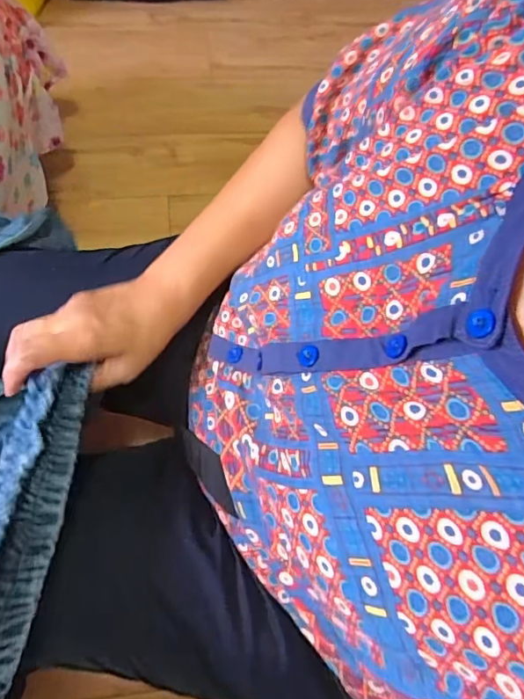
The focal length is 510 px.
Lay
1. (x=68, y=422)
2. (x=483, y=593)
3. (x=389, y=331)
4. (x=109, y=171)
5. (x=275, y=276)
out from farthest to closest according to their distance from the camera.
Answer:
(x=109, y=171) → (x=68, y=422) → (x=275, y=276) → (x=389, y=331) → (x=483, y=593)

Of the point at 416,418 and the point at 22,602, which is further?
the point at 22,602

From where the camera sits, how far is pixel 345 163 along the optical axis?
0.327m

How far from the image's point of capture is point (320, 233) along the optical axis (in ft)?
1.022

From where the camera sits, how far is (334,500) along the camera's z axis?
0.930 ft

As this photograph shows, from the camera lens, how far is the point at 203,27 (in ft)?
3.864

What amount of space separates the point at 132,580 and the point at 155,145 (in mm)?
923

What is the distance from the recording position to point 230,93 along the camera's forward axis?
3.776 feet

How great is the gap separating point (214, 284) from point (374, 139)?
0.183 m

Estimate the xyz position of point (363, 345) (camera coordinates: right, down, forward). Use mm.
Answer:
(52, -6, 288)

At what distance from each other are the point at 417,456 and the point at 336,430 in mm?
42

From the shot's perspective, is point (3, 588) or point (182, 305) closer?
point (3, 588)

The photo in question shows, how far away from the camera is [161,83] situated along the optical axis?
110.1 cm

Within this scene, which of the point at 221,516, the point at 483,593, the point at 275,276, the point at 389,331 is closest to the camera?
the point at 483,593

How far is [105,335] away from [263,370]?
0.123 m

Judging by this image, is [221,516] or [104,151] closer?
[221,516]

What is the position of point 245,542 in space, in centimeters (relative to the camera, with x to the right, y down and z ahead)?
(-1.6, 13.5, 41.8)

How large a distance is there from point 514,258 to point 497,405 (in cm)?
6.2

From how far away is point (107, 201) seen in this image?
100.6 cm

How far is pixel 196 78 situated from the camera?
112.9cm

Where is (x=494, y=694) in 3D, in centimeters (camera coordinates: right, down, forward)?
(8.9, 13.1, 25.2)

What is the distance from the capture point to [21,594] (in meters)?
0.352

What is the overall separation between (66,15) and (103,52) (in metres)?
0.153
